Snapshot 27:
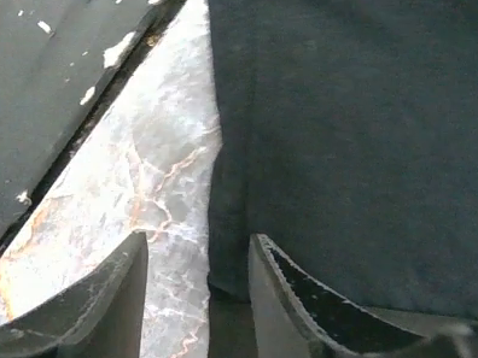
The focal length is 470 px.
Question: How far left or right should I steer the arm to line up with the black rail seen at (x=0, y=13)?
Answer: 5.7 cm to the left.

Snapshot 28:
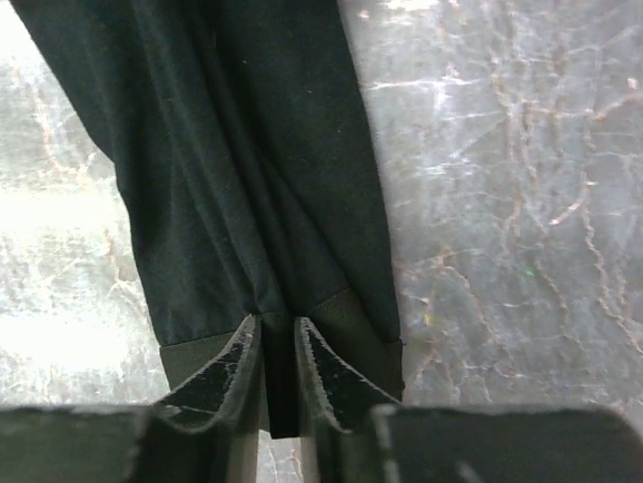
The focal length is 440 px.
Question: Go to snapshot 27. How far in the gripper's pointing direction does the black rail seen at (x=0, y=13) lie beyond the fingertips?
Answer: 4.6 cm.

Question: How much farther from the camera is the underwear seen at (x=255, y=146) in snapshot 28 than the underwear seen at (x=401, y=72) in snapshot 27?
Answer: 2.2 cm.

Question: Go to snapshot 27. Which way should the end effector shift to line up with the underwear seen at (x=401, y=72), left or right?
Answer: Right.

